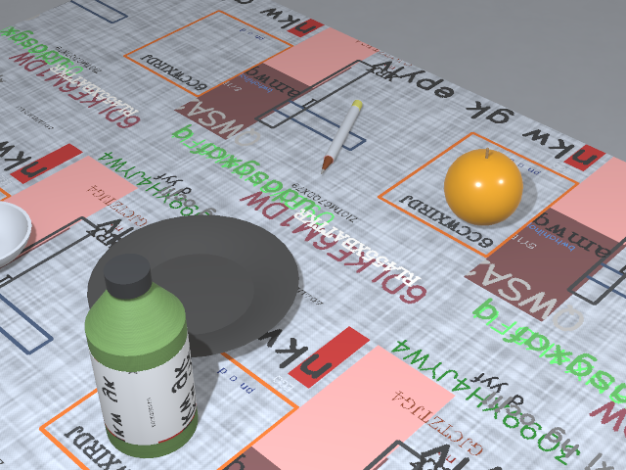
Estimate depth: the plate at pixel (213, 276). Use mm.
It's roughly 901 mm from the lens.
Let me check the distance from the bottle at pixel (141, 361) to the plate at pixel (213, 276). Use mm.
Around 212 mm, point to point.
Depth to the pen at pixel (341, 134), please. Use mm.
It's about 1050 mm away.
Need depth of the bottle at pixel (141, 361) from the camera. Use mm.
Close to 697 mm.
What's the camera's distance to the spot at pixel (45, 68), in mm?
Approximately 1173 mm.
